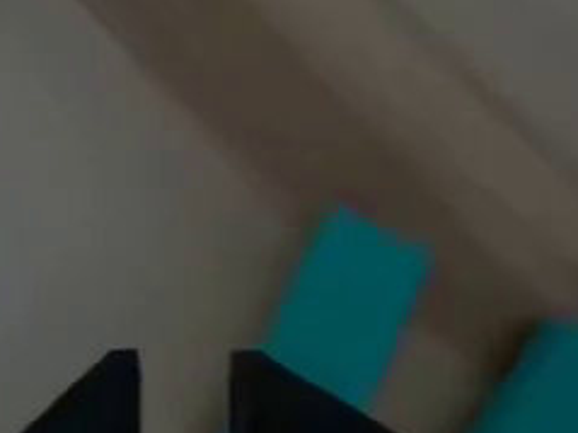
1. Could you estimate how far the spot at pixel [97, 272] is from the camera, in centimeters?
approx. 17.7 cm
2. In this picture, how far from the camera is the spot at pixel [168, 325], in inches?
approx. 7.0 in
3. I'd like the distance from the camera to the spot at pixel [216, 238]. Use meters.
approx. 0.180 m
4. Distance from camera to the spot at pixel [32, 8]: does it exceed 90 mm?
yep
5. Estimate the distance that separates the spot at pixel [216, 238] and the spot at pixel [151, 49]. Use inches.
approx. 1.8 in
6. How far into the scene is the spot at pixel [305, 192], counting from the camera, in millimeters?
approx. 182 mm
